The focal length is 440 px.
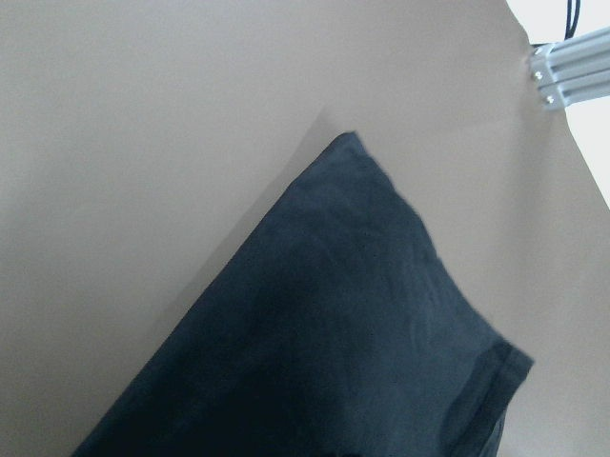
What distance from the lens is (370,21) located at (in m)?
0.351

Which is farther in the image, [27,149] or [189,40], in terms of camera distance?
[189,40]

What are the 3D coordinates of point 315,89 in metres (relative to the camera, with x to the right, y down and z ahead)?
(0.008, -0.103, 0.320)

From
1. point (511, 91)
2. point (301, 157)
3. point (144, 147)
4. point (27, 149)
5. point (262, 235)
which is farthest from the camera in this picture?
point (511, 91)

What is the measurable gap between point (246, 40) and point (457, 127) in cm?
21.5

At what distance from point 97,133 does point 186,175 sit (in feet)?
0.174

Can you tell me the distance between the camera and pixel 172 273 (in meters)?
0.263

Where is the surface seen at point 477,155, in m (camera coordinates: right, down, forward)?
(0.163, -0.072, 0.422)

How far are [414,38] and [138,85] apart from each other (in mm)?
238

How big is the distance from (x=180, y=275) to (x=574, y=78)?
48.3cm

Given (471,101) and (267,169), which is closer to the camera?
(267,169)

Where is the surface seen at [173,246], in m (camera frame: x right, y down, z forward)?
(-0.078, 0.009, 0.264)

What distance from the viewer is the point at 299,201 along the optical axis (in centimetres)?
30.6

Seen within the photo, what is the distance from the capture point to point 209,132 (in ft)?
0.911

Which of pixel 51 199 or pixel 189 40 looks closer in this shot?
pixel 51 199

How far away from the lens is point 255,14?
0.297m

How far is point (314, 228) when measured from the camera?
30.7 cm

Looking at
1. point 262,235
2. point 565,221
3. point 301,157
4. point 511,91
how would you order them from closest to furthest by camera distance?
point 262,235, point 301,157, point 511,91, point 565,221

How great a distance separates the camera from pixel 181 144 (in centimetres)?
26.8

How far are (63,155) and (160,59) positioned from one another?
0.080 m

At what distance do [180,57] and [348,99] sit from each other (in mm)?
128

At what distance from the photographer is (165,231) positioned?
0.859ft

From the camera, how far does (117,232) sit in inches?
9.77
